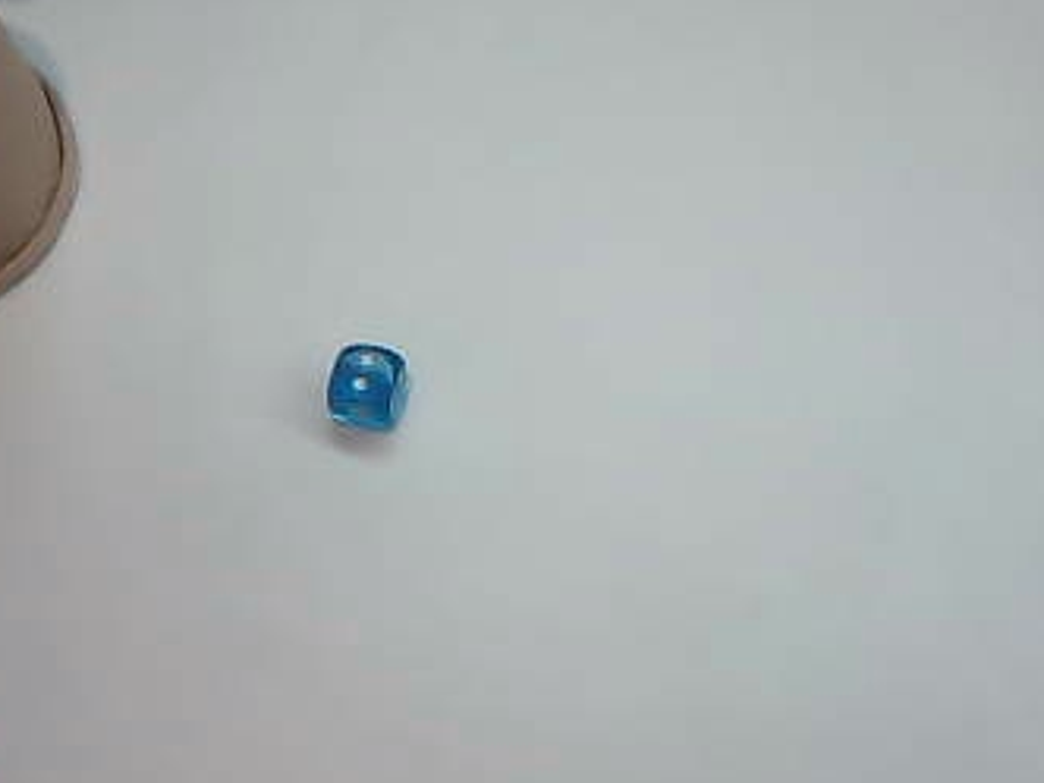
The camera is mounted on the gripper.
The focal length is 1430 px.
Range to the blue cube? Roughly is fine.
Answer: 25 cm.
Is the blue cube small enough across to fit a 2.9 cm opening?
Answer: Yes.
